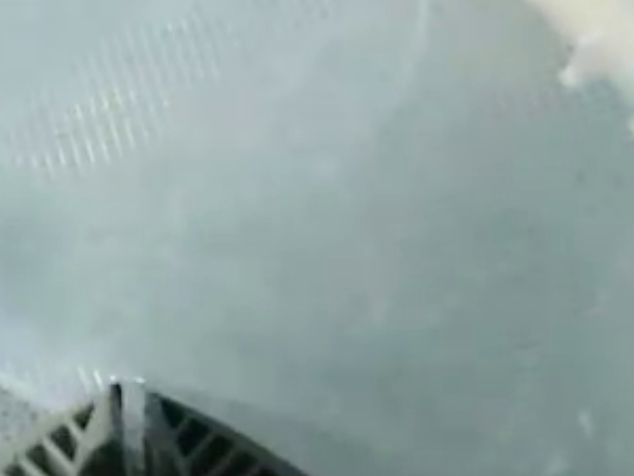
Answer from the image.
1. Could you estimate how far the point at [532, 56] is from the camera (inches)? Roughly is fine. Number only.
6
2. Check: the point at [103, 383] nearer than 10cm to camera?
No.
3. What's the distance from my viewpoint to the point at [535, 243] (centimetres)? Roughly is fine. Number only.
15
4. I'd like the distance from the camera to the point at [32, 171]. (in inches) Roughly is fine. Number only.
6
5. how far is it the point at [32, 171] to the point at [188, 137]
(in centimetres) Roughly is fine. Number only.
3
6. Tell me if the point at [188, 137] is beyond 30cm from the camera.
No.
